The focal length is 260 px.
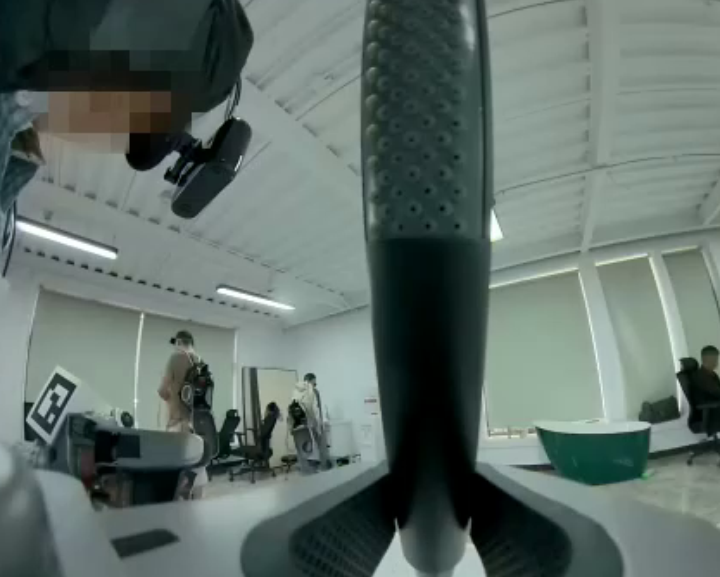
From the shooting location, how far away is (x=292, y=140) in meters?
1.86

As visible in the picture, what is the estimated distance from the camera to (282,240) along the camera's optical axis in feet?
10.70

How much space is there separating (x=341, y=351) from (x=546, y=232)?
3.94 m

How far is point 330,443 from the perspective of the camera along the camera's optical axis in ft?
12.91

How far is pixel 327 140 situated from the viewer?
2009mm

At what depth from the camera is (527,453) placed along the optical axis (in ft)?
8.12

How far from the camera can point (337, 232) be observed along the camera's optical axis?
122.87 inches

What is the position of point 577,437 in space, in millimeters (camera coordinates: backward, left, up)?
(-1685, -2072, -1435)

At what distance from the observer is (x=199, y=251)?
326.7 centimetres

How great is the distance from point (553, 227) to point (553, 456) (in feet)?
9.21

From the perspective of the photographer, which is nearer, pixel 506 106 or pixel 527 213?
pixel 506 106

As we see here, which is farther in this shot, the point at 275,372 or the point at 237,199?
the point at 275,372

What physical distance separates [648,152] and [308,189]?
322.0cm

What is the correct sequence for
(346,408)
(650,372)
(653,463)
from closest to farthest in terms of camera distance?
1. (653,463)
2. (650,372)
3. (346,408)

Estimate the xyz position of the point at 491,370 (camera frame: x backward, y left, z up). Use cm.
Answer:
(-329.7, -187.0, -117.0)

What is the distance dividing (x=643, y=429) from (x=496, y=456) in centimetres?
194.1

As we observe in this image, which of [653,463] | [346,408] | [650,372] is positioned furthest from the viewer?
[346,408]

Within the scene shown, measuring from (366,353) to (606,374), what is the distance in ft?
12.21

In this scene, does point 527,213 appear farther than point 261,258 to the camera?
No

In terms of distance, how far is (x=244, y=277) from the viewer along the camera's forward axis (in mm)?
3964

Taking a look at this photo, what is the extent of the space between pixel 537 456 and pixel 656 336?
2.27 metres

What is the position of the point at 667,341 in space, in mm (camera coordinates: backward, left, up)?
(-1741, -3684, -486)

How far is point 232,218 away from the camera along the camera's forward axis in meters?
2.83
